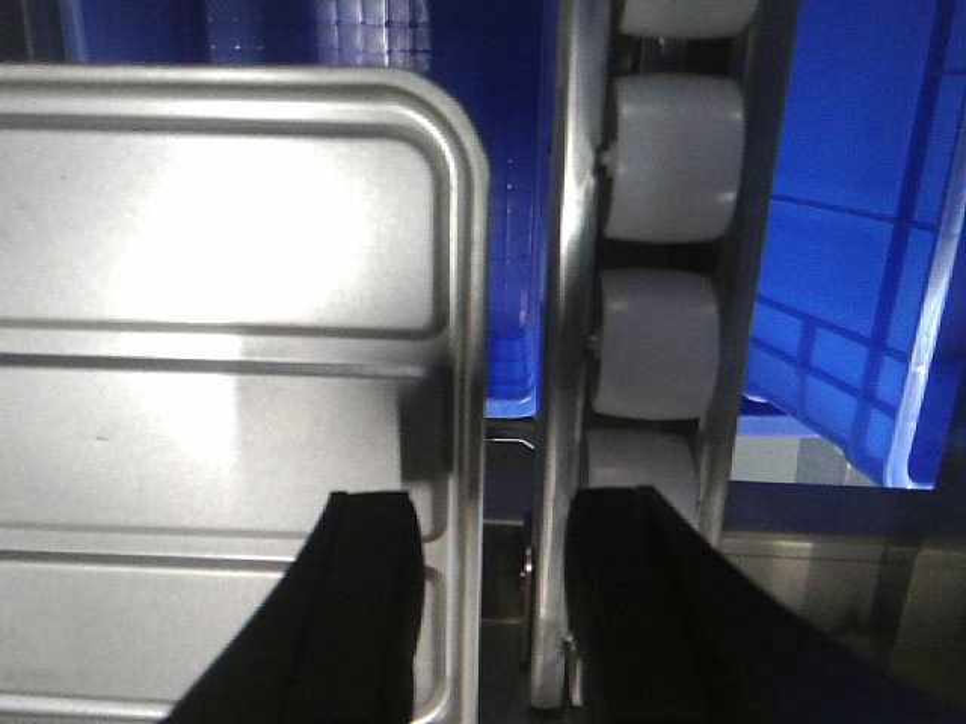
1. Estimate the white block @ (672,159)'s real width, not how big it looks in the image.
Edge to edge, the white block @ (672,159) spans 0.023 meters.
